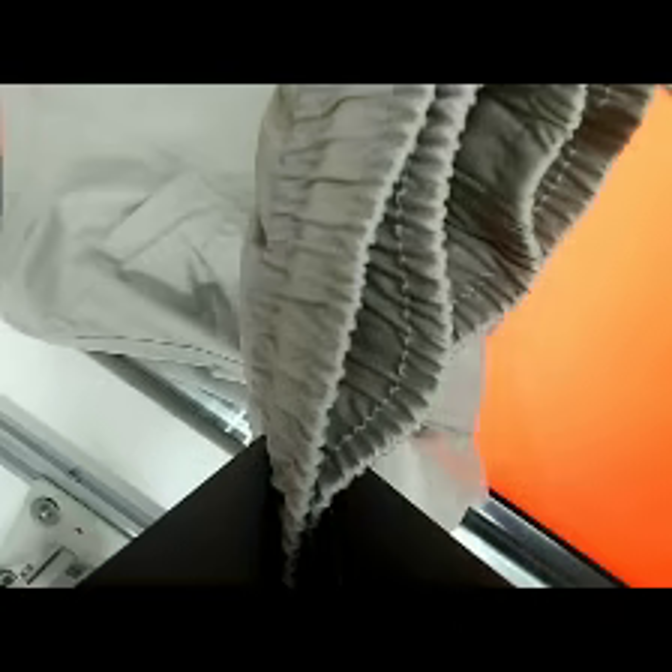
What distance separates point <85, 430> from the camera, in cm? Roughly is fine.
44 centimetres
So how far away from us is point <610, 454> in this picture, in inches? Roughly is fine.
14 inches
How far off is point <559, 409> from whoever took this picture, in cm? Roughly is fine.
36 centimetres
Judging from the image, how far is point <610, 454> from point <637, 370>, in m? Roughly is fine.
0.05 metres
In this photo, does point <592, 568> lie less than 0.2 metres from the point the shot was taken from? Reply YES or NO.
NO
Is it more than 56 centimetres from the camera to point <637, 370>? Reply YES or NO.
NO
